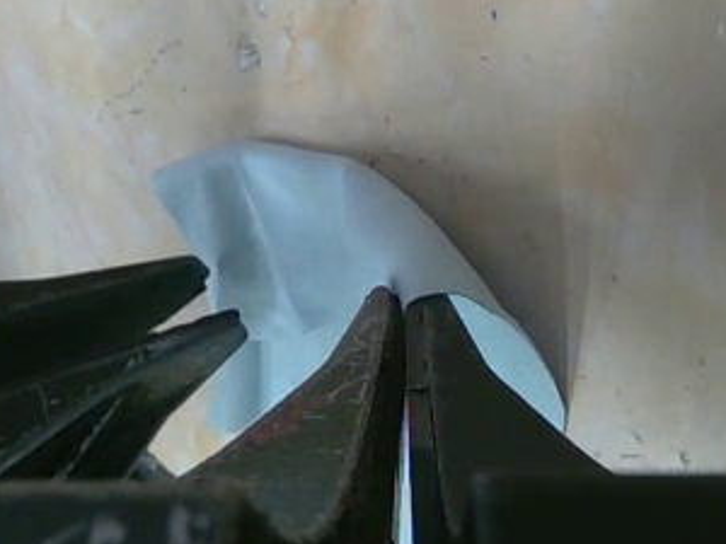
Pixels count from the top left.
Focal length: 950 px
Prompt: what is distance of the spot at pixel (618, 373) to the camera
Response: The depth of the spot at pixel (618, 373) is 16 cm.

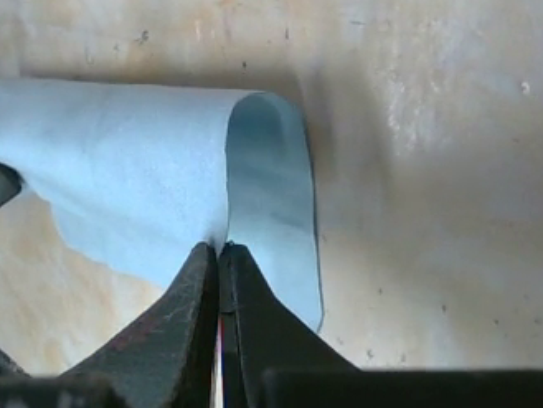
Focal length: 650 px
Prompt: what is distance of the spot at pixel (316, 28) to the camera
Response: The depth of the spot at pixel (316, 28) is 15 cm.

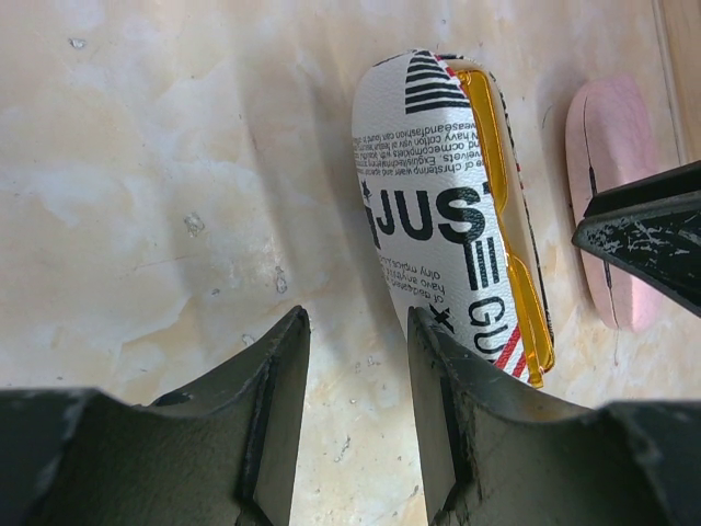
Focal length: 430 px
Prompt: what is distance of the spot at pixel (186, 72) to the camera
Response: The depth of the spot at pixel (186, 72) is 14 cm.

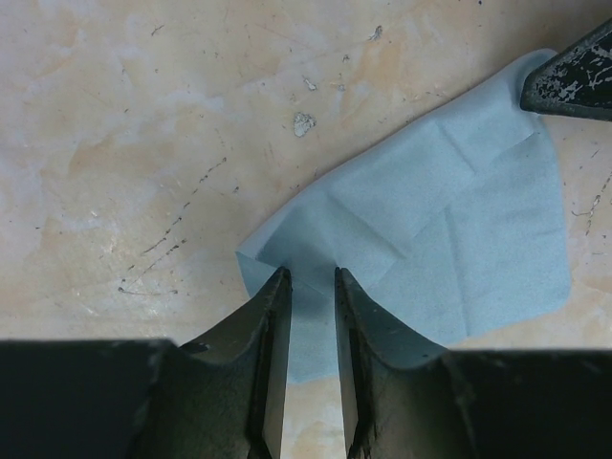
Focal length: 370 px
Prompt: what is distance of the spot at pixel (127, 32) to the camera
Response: The depth of the spot at pixel (127, 32) is 13 cm.

